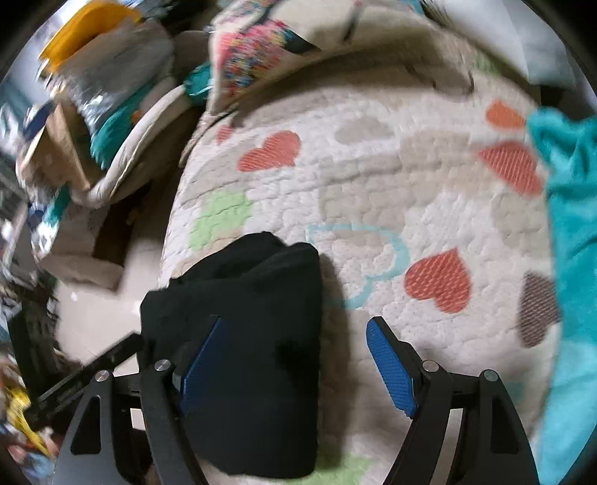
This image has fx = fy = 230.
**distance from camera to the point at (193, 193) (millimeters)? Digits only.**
329

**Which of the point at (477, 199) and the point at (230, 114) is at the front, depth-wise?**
point at (477, 199)

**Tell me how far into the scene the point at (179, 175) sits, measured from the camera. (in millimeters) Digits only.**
1052

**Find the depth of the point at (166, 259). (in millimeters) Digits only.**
306

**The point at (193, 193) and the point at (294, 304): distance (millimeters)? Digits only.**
268

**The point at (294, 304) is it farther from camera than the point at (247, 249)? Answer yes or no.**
no

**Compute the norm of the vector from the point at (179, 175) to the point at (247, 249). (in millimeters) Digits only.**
1092

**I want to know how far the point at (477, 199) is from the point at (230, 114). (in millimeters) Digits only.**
409

